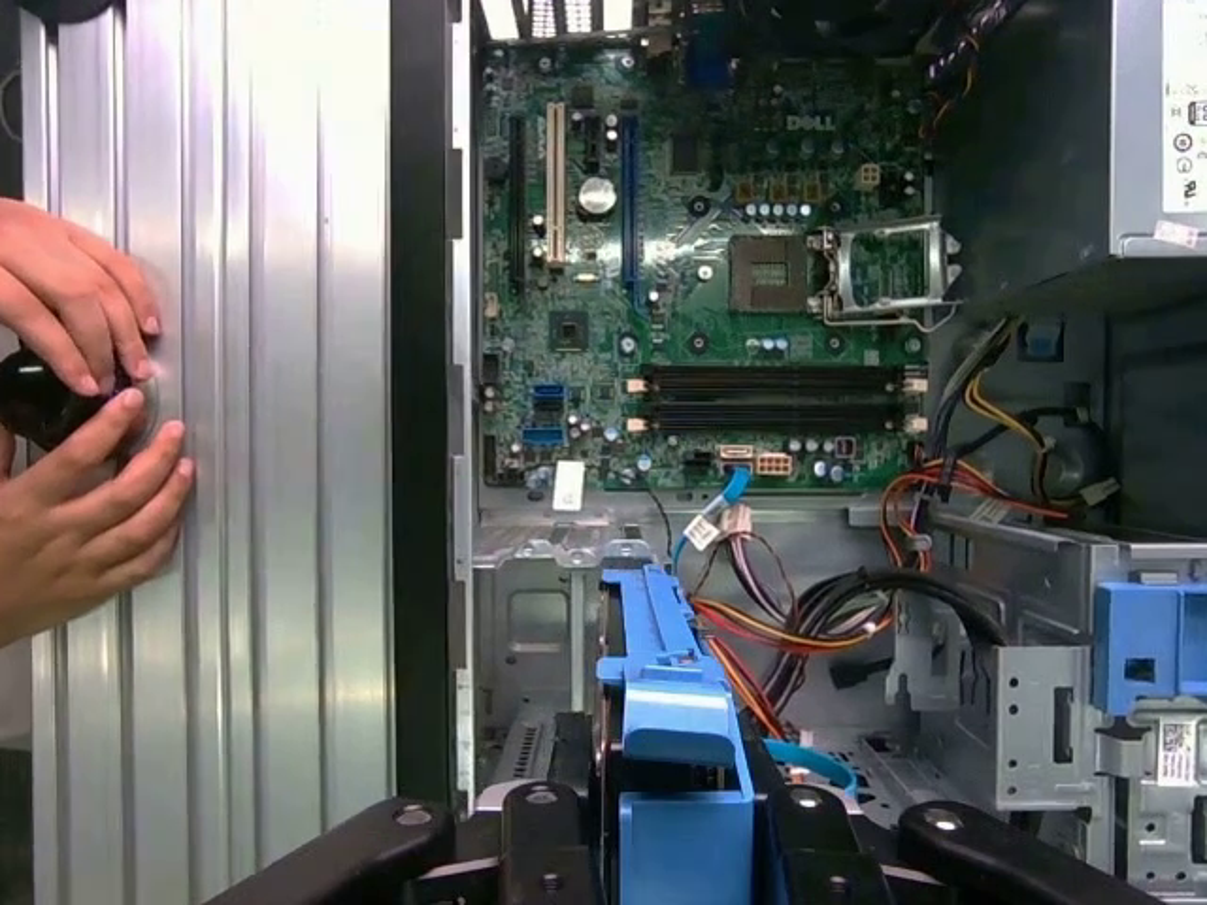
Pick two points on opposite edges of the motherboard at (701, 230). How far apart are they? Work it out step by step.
Actual size ≈ 23.2 cm
Edge pixels: (699, 486), (703, 60)
Size in the image = √((703 - 699)² + (486 - 60)²) = 426 px
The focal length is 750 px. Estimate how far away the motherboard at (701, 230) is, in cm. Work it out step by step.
Depth = focal length · actual size / size in the image = 750 · 23.2 / 426 = 40.8 cm
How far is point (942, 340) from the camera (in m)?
0.421
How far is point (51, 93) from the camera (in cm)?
42.7
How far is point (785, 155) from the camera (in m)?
0.407
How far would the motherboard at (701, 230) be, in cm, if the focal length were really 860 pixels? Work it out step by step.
Depth = focal length · actual size / size in the image = 860 · 23.2 / 426 = 46.8 cm
